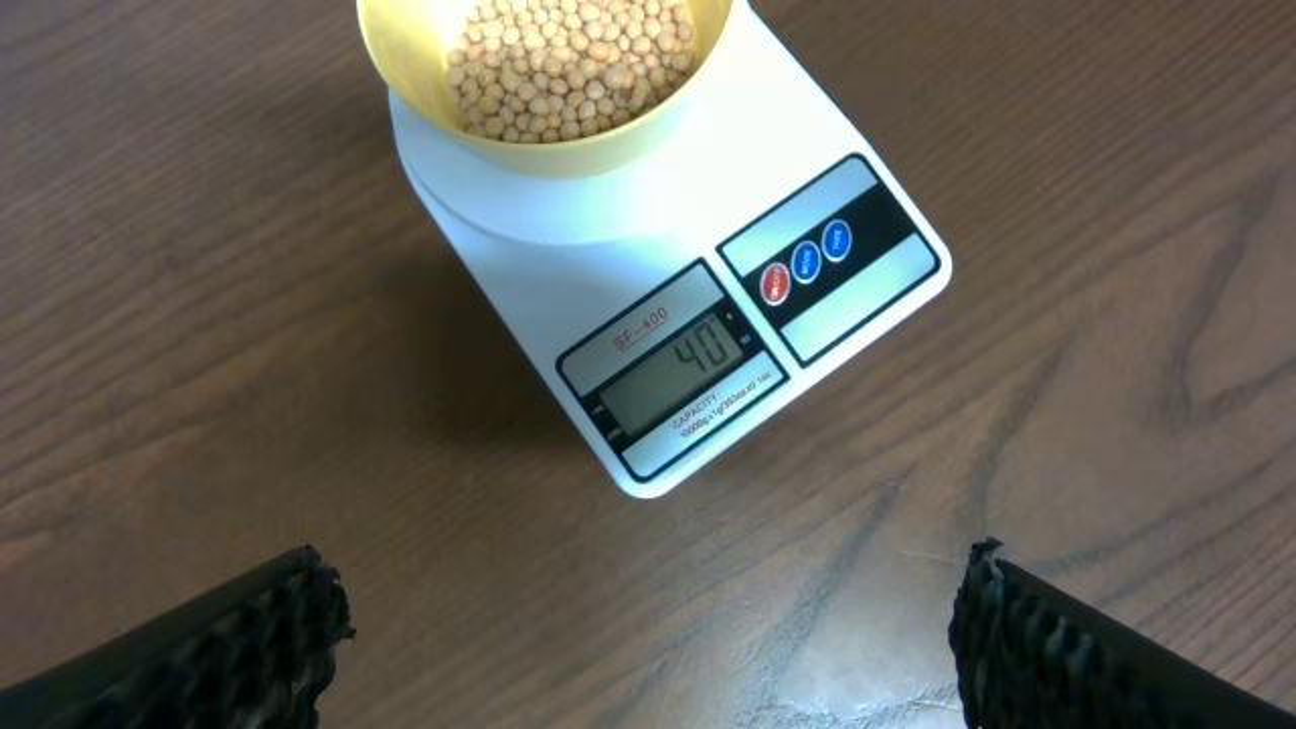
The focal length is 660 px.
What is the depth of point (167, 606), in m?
0.25
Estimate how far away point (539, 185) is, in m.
0.23
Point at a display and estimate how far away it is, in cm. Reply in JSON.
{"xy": [699, 355], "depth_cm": 24.0}
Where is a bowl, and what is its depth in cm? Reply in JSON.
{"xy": [412, 29], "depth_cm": 21.3}
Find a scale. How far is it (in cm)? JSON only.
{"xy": [695, 274], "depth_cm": 24.3}
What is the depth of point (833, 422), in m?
0.25
